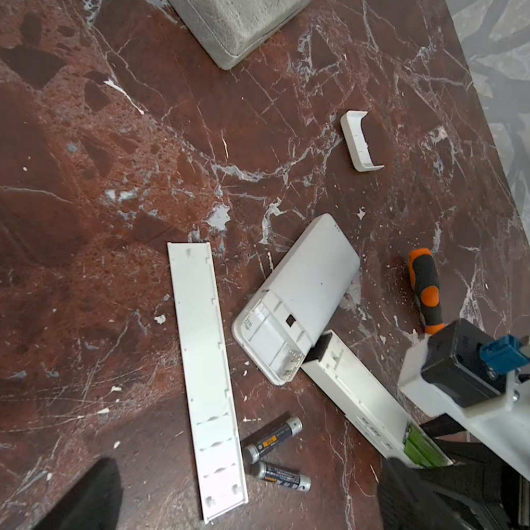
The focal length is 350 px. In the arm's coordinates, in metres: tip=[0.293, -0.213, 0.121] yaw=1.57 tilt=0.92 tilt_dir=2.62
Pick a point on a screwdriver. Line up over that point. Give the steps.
Screwdriver: pixel (424, 277)
Spot straight below the gripper: (129, 439)
Error right in the picture ≈ 0.266 m
Error up in the picture ≈ 0.121 m
Picture right, in the arm's axes = (cos(yaw), sin(yaw)) = (cos(1.57), sin(1.57)) = (0.001, 1.000)
Picture up, in the arm's axes = (-sin(yaw), cos(yaw)) = (-1.000, 0.001)
Move = error right × picture right + error up × picture up = 0.266 × (0.001, 1.000) + 0.121 × (-1.000, 0.001) = (-0.121, 0.266) m
New position = tip + move = (0.293, -0.213) + (-0.121, 0.266) = (0.172, 0.053) m
Distance to move = √((-0.121)² + 0.266²) = 0.292 m
Lined up to begin with (within 0.02 m)? 0.292 ≥ 0.02, so no
